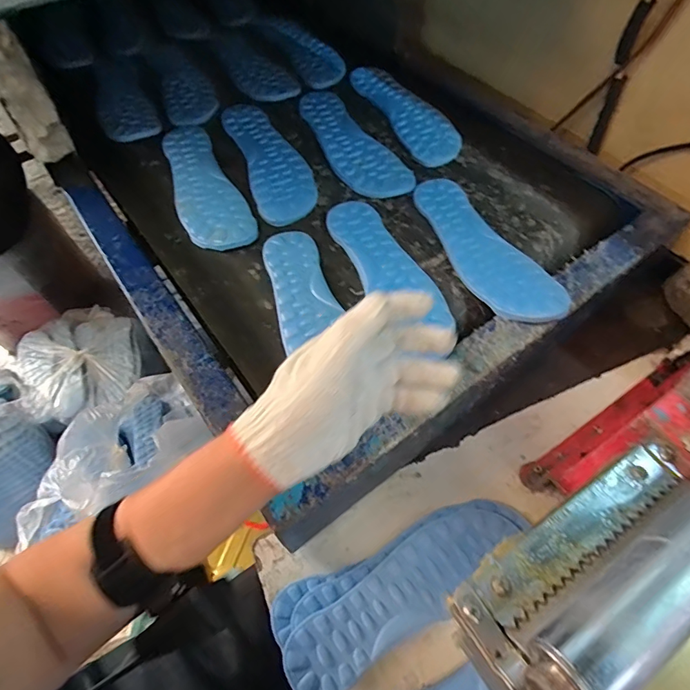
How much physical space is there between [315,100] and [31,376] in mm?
849

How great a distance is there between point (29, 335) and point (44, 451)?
279mm

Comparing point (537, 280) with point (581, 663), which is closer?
point (581, 663)

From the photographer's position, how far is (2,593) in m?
0.287

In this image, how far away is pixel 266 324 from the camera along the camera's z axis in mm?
485

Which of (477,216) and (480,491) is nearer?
(480,491)

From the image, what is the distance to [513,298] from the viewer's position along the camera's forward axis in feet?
1.561

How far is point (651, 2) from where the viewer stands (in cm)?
47.5

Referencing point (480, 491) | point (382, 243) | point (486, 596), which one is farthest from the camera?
point (382, 243)

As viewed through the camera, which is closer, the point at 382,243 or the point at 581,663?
the point at 581,663

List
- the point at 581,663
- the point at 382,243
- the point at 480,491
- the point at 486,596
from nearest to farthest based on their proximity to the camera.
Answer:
the point at 581,663 → the point at 486,596 → the point at 480,491 → the point at 382,243

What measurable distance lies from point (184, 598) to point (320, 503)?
124mm

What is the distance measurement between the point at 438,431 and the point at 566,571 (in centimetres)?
23.4

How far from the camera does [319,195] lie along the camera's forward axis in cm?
59.4

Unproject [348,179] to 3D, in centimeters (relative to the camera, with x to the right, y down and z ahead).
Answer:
(0.5, -22.1, 60.6)

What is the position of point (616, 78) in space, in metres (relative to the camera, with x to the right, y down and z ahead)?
(0.329, -0.323, 0.549)

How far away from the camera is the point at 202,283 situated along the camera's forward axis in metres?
0.514

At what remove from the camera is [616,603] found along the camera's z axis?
209 millimetres

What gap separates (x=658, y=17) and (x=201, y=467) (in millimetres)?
633

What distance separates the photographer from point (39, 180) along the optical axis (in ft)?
5.456

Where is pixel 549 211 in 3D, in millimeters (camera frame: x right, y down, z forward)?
(254, -165, 564)

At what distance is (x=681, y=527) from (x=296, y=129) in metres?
0.658

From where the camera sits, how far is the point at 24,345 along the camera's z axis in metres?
1.062
